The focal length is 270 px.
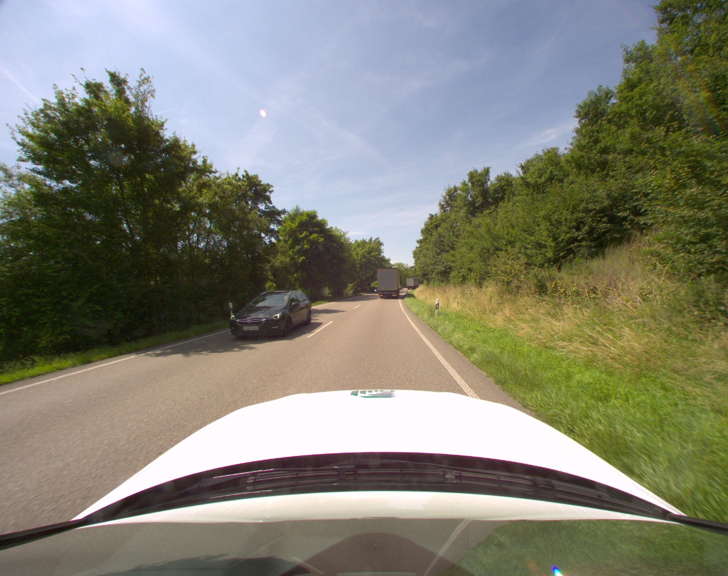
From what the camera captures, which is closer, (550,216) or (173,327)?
(173,327)

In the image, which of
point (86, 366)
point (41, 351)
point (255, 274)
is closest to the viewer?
point (86, 366)

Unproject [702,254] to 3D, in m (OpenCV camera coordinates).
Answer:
(6.42, -0.61, 5.25)

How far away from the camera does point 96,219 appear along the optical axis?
28.7 feet

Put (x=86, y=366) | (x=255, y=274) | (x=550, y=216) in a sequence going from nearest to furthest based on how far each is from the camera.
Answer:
(x=86, y=366), (x=550, y=216), (x=255, y=274)

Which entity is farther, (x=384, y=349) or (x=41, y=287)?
(x=41, y=287)

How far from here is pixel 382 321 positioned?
41.2ft

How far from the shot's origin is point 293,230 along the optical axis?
33965 millimetres

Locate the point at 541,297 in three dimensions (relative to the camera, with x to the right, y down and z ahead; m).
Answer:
(5.84, 0.36, 9.20)

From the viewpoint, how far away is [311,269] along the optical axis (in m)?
32.4

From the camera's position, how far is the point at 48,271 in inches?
288

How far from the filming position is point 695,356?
335 cm

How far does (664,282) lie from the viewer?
5910 mm

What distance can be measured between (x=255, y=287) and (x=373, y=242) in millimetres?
58932

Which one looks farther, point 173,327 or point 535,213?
point 535,213

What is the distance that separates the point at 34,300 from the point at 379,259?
57264 mm

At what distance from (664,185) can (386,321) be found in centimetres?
937

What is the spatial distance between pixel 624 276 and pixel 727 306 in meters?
3.66

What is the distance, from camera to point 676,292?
5.33 meters

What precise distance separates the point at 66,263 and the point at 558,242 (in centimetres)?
1800

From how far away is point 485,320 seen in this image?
10.0m

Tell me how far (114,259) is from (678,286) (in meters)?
15.4

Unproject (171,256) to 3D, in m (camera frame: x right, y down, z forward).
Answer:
(-8.30, -1.22, 11.46)
